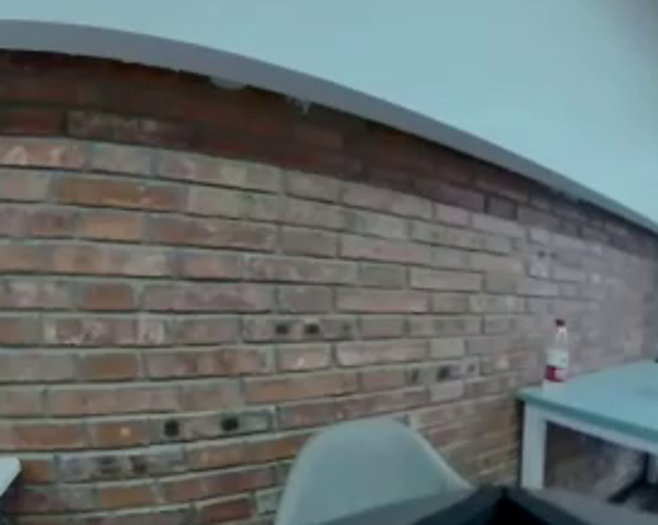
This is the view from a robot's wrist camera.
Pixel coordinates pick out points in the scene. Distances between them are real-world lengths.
> Distance of point (378,344) relative to point (480,308)? Roughly is fine. Tell me briefly.
Looks like 32 cm.
> Compute the depth of point (480,308) in camera coordinates. Roughly is fine. Tell me briefly.
I'd say 93 cm.
> distance from camera to point (378,344)? Roughly is fine. Tell me briefly.
Its depth is about 82 cm.
> I'm wondering how far point (218,238) is from point (320,397). Roughly is fine. Tell me briefly.
Approximately 37 cm.
> I'd like to know the distance between point (579,127) and point (543,83). Roughly is fine. Tell me briefly.
Looks like 20 cm.
> From this vantage point, how far off is point (218,238)? Roughly is fine. Tell me briefly.
It's roughly 74 cm from the lens.
> For this image, determine the depth of point (543,83). Roughly is fine. Tell me briefly.
Estimated at 89 cm.
